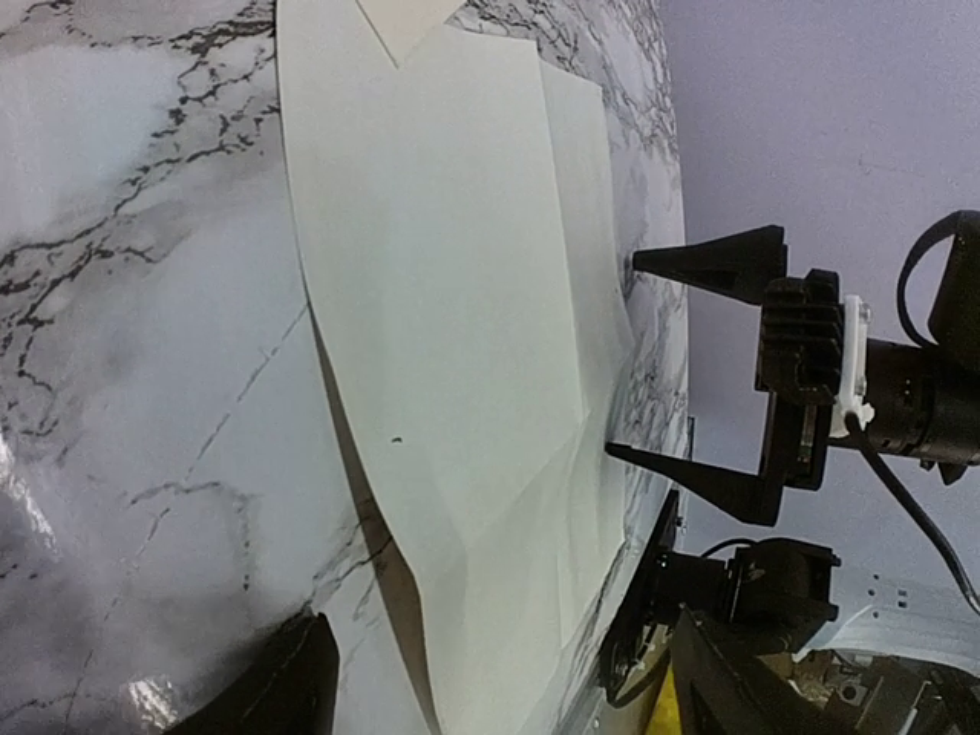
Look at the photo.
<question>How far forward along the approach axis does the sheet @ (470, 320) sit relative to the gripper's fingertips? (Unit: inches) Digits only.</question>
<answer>2.7</answer>
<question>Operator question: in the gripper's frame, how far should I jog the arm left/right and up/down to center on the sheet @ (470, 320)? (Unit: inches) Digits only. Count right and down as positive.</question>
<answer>[-0.3, -1.7]</answer>
